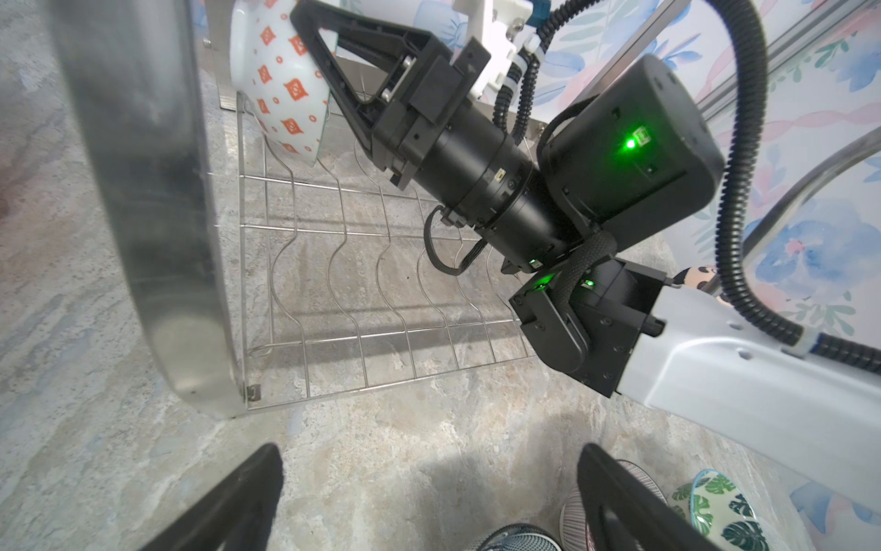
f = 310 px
Along the tool axis, the bowl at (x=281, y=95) sits beyond the tool tip by 156 mm.
In the left-right direction, the bowl is displaced from the claw by 90 mm left.
According to the wrist camera, the bowl sits relative to the claw's center line at 99 mm up.
